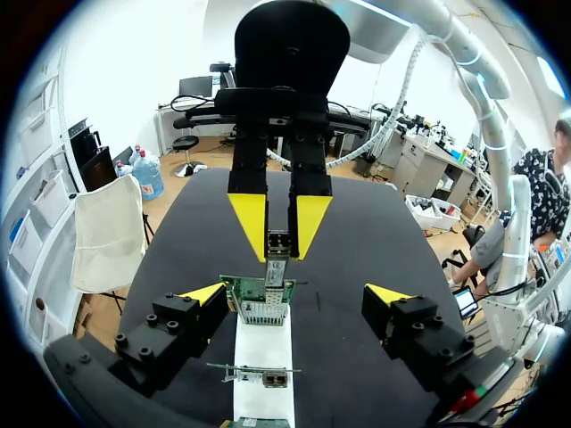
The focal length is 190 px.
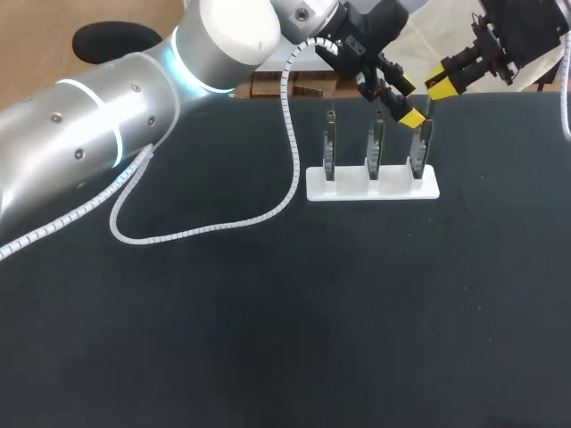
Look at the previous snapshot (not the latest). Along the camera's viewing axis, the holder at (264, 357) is 20.4 centimetres out.
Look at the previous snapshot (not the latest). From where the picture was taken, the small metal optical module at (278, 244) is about 13.0 centimetres away.
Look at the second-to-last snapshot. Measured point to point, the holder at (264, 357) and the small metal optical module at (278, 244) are 19.1 centimetres apart.
